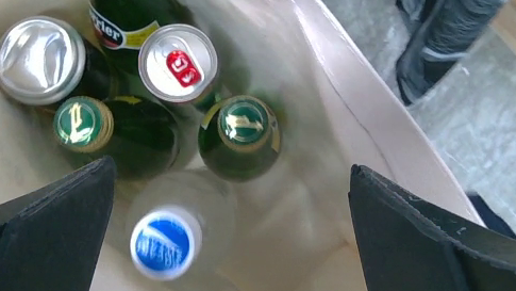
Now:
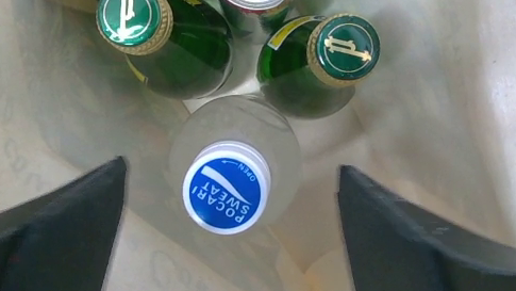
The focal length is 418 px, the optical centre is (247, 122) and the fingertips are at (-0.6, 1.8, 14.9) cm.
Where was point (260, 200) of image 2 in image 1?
[189, 248]
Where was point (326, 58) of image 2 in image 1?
[230, 132]
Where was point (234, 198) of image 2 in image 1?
[169, 249]
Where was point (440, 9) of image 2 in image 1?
[309, 86]
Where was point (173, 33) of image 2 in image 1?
[116, 129]
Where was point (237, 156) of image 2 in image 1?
[168, 215]
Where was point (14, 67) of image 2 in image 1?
out of view
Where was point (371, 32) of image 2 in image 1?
[259, 109]
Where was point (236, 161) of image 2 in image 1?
[167, 219]
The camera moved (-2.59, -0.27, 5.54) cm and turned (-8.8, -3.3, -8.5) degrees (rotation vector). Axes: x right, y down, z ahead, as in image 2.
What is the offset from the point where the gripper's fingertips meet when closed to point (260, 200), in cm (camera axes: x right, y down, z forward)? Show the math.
Match in image 1: (189, 248)
Lens distortion: small
Corrected for the turn = (189, 248) rotated by (8.8, 3.3, 8.5) degrees = (202, 172)
Disparity in x = 202 - 260 = -58 px
Pixels from centre = 202 - 247 = -45 px
Depth = (focal length × move right - pixels from centre × move ahead) / disparity = (418 × (-2.59) - (-45) × 5.54) / (-58) = (-1082.62 - (-249.3)) / (-58) = -833.32 / (-58) = 14.4 cm
Right of the camera = (x - centre x) × depth / focal length = (260 - 247) × 14.4 / 418 = 0.4 cm
Down from the camera = (y - centre y) × depth / focal length = (200 - 122) × 14.4 / 418 = 2.7 cm
Offset = (right, down, depth) - fingertips = (0.4, 2.7, 14.4) - (-0.6, 1.8, 14.9) = (1.0, 0.9, -0.5) cm
Is that point where the fingertips would close? yes
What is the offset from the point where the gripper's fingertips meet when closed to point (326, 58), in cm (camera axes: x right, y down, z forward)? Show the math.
Match in image 1: (230, 132)
Lens distortion: small
Corrected for the turn = (230, 132) rotated by (8.8, 3.3, 8.5) degrees = (257, 67)
Disparity in x = 257 - 326 = -69 px
Pixels from centre = 257 - 247 = 10 px
Depth = (focal length × move right - pixels from centre × move ahead) / disparity = (418 × (-2.59) - 10 × 5.54) / (-69) = (-1082.62 - 55.4) / (-69) = -1138.02 / (-69) = 16.5 cm
Right of the camera = (x - centre x) × depth / focal length = (326 - 247) × 16.5 / 418 = 3.1 cm
Down from the camera = (y - centre y) × depth / focal length = (58 - 122) × 16.5 / 418 = -2.5 cm
Offset = (right, down, depth) - fingertips = (3.1, -2.5, 16.5) - (-0.6, 1.8, 14.9) = (3.7, -4.3, 1.6) cm
Is that point where the fingertips would close? no
